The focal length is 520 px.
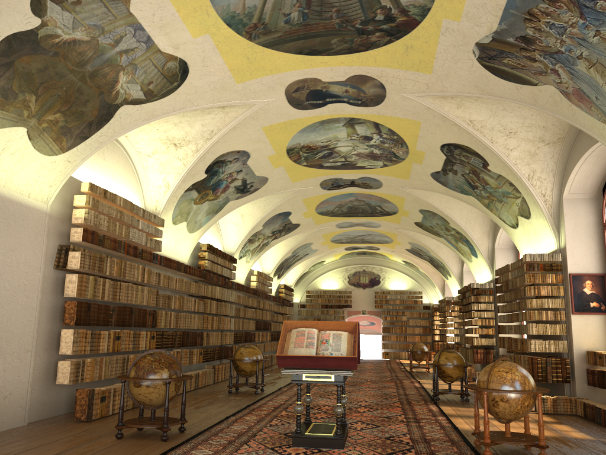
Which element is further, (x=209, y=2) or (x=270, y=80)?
(x=270, y=80)

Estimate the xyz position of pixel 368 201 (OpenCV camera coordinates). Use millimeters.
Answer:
(2884, -1610, 22935)

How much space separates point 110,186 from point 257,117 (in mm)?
4070

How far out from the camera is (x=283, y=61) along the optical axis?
36.6 ft

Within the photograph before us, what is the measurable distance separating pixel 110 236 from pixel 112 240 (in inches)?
20.4

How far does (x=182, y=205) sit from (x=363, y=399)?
7656mm

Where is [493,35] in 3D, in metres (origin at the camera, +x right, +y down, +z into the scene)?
(3.29, -3.49, 9.07)

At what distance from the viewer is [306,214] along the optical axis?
24255mm

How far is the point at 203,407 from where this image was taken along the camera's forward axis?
40.7ft

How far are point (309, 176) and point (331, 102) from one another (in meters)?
6.00

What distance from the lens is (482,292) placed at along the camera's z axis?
20713 mm

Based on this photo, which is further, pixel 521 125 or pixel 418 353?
pixel 418 353

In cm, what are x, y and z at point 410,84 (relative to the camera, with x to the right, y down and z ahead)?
(241, -345, 1179)

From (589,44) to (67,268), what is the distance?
10.2 m

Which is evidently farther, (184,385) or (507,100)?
(507,100)

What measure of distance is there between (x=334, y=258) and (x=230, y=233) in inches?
673

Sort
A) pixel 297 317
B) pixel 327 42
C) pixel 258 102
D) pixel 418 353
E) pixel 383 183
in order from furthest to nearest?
pixel 297 317, pixel 418 353, pixel 383 183, pixel 258 102, pixel 327 42

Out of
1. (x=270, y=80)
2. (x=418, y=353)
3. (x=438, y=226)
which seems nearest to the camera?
(x=270, y=80)

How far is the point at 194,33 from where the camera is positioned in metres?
9.60

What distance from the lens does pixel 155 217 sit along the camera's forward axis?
1412cm

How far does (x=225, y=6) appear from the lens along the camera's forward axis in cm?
911

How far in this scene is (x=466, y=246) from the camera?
2264cm

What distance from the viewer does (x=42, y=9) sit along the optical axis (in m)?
7.67
